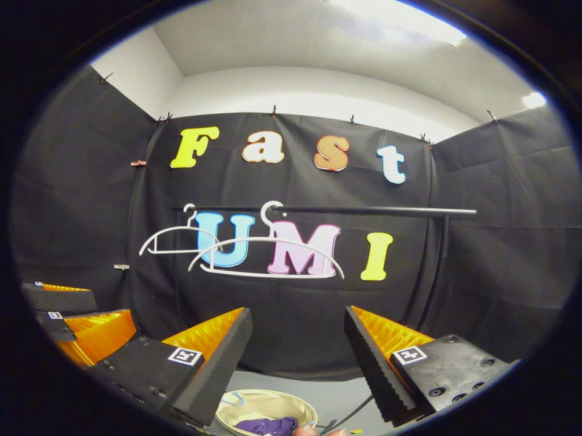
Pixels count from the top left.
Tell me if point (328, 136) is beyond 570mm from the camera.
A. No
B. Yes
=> B
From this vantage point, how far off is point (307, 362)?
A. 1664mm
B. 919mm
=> B
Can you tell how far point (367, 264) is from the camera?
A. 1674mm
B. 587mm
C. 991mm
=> C
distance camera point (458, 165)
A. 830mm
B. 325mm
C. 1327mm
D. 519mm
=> A
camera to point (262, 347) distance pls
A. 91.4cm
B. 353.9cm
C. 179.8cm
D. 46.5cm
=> A
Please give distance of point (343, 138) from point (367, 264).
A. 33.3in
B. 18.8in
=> A
